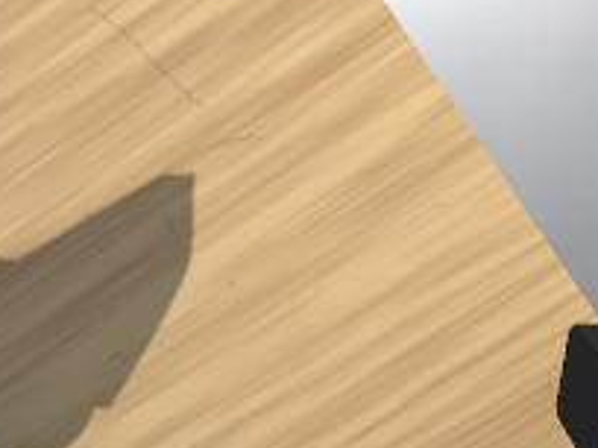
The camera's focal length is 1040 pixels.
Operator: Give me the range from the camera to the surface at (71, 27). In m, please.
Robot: About 0.25 m.
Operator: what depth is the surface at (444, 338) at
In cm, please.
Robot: About 32 cm.
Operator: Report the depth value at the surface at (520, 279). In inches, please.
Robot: About 12 in.
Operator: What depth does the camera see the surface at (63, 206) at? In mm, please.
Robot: About 269 mm.
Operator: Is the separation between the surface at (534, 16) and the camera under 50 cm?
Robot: Yes.
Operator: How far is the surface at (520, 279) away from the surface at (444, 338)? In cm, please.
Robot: About 3 cm.
